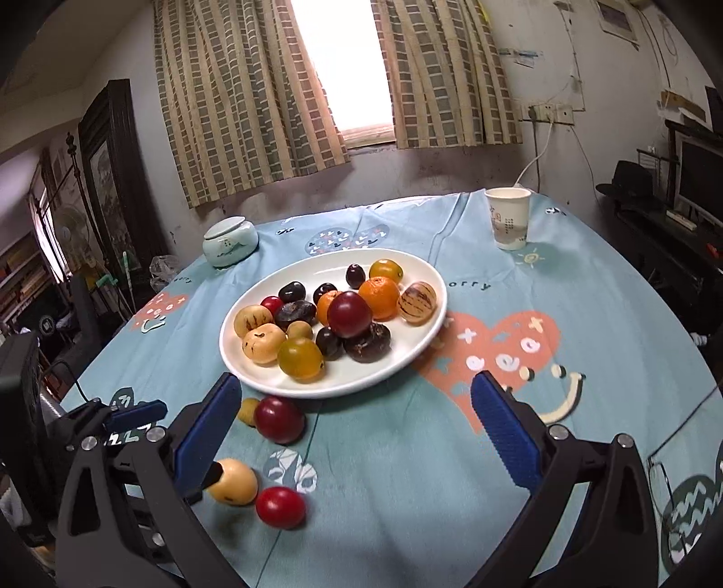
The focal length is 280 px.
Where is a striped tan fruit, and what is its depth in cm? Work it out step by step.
Location: (417, 302)
Endpoints: (403, 319), (433, 289)
Apparent size = √((433 − 403)² + (319 − 289)²) = 42 px
True size ≈ 4.1 cm
Distance from the camera = focal length × true size / apparent size = 280 × 4.1 / 42 = 27.3 cm
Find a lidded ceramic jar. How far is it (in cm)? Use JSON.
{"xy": [229, 241], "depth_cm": 55.2}
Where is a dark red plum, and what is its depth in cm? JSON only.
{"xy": [349, 313], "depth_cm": 23.1}
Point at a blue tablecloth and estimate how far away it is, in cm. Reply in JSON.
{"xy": [407, 475], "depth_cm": 15.7}
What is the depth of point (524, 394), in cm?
18.0
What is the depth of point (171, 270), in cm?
106.7
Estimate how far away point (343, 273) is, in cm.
39.0
